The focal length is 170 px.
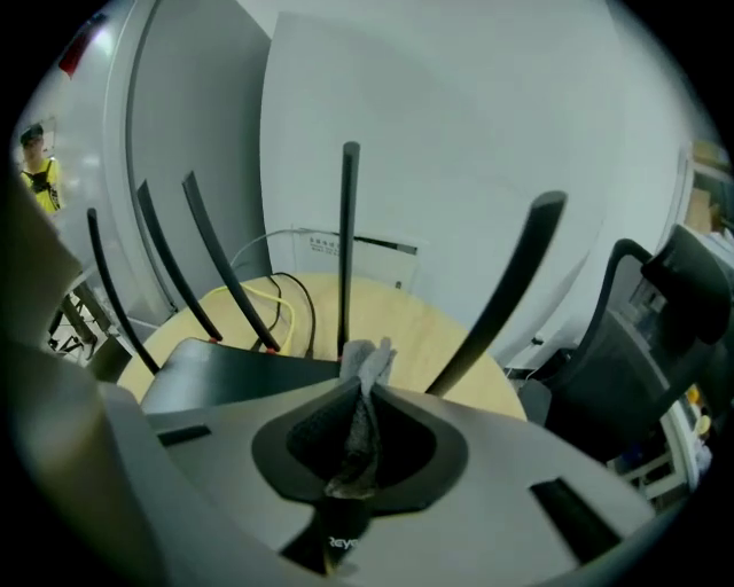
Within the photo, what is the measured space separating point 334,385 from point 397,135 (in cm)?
40.9

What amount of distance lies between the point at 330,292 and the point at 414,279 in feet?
0.708

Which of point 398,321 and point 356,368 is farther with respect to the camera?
point 398,321

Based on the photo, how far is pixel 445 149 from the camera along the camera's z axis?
26.7 cm

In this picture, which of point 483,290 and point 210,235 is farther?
point 483,290

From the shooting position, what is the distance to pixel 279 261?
0.478 metres

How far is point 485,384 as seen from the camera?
202 millimetres

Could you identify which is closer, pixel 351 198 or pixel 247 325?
pixel 351 198

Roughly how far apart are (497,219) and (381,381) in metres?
0.414

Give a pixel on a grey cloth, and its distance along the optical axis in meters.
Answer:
[368,365], 0.111 meters

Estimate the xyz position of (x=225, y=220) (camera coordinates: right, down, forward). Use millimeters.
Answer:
(-428, -216, 420)

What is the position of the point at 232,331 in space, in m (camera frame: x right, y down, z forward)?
(-0.208, 0.063, 0.227)

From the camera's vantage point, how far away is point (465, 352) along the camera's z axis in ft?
0.234

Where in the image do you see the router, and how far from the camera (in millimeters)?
[228, 368], 140 millimeters

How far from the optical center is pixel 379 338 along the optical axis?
26.2cm

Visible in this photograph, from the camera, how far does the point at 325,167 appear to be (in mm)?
325

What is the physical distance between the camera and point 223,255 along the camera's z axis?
124 millimetres

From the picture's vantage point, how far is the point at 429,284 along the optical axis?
0.435m

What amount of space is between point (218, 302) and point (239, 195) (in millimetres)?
407
